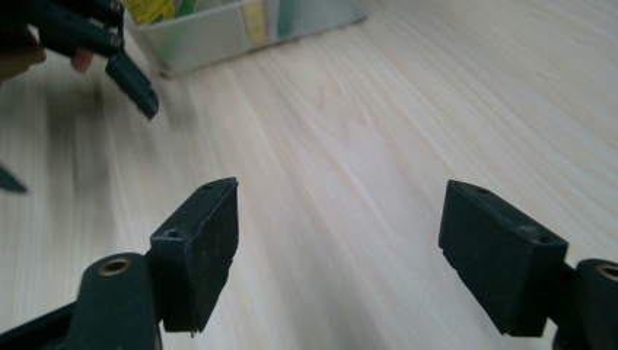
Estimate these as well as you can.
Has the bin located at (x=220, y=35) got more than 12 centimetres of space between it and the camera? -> yes
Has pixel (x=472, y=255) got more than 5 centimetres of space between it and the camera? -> yes
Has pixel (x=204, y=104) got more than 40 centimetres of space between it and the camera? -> no
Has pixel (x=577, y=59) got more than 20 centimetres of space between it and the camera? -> yes
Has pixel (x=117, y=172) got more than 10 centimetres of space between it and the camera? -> yes
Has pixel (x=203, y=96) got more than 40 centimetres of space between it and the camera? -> no
